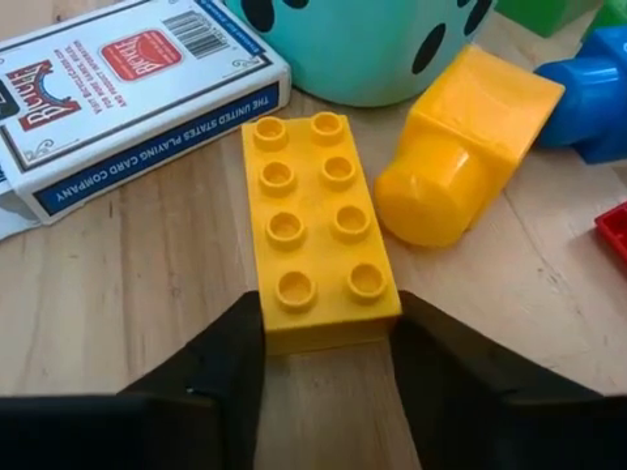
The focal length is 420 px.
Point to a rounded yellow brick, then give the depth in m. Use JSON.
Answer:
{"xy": [461, 144], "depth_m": 0.112}

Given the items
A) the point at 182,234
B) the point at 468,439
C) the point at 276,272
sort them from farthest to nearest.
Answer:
the point at 182,234, the point at 276,272, the point at 468,439

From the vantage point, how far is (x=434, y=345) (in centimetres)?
7.8

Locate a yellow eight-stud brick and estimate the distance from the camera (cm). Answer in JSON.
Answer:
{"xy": [316, 223], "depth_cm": 10.5}

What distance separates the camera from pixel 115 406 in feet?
0.110

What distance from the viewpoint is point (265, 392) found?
10.2 cm

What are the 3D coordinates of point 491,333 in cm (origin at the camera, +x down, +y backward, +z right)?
(2.7, -11.6, 4.8)

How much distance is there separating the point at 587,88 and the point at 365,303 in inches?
3.95

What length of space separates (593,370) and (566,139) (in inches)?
2.85

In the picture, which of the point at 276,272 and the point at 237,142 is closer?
the point at 276,272

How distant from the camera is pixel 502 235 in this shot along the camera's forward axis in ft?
0.436

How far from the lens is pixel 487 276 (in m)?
0.125

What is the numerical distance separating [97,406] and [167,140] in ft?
0.353

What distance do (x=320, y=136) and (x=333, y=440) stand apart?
0.077 m

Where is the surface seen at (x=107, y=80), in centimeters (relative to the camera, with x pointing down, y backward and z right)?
(-4.9, -13.0, -6.5)

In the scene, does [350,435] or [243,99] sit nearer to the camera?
[350,435]

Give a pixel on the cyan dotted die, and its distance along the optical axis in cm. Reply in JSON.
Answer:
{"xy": [375, 47], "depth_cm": 12.6}

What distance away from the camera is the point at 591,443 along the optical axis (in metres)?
0.044

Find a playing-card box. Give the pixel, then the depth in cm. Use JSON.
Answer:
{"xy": [107, 97], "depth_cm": 12.6}

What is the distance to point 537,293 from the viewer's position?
0.405 ft

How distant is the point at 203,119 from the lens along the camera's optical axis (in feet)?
0.432
